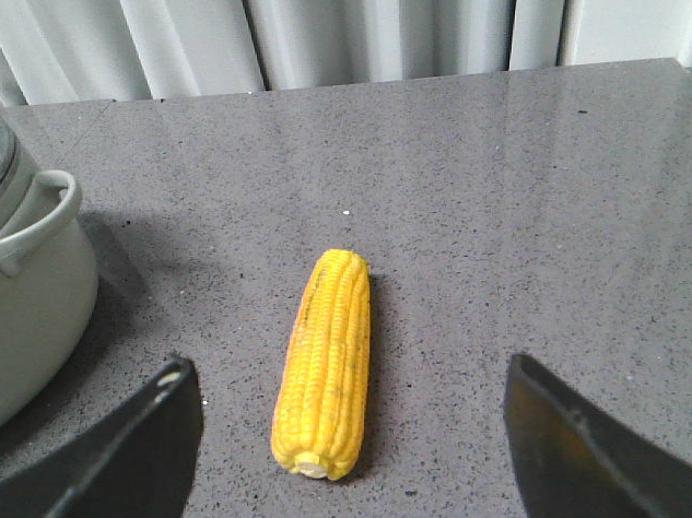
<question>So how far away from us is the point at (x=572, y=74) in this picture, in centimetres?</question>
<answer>The depth is 60 cm.</answer>
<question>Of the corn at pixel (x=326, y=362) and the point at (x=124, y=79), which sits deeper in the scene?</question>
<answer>The point at (x=124, y=79), it's more distant.</answer>
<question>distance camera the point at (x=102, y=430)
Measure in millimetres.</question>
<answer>The depth is 87 mm.</answer>
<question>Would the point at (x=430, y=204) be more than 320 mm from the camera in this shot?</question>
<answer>Yes.</answer>
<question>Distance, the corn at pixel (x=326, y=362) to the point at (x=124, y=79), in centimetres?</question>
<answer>~56 cm</answer>
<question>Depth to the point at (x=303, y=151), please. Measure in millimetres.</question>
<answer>Its depth is about 561 mm.</answer>
